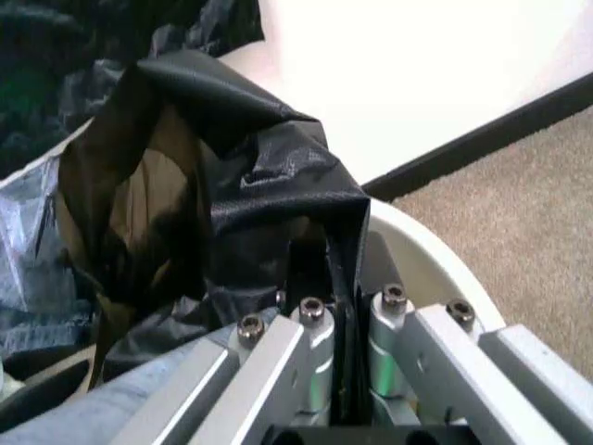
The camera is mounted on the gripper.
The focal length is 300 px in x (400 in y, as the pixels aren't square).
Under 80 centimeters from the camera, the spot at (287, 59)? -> Yes
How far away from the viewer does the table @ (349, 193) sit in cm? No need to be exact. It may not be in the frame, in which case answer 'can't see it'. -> can't see it
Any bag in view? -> Yes
